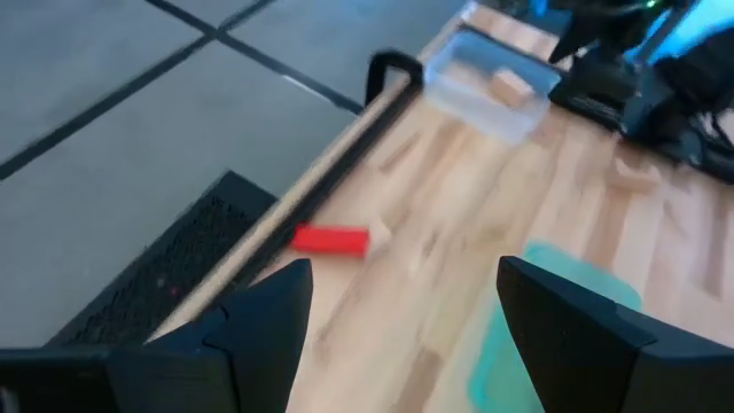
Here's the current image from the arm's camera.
depth check: the spot at column 510, row 150 vs the spot at column 461, row 233, which is farther -> the spot at column 510, row 150
the depth at the pale wooden block at column 513, row 83? Report lengths in meters. -> 0.578 m
How far apart, point to point, are the spot at column 510, row 150 and the pale wooden block at column 513, row 83? Report lengths in meters. -> 0.109 m
